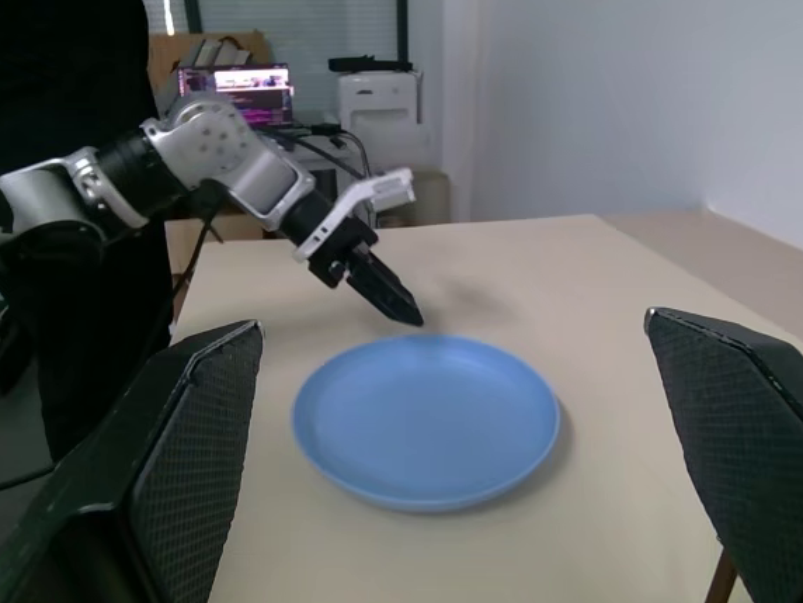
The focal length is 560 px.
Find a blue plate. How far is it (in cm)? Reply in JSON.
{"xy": [428, 416], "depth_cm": 40.2}
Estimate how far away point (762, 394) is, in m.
0.070
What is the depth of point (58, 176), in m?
0.389
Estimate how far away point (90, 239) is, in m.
0.403
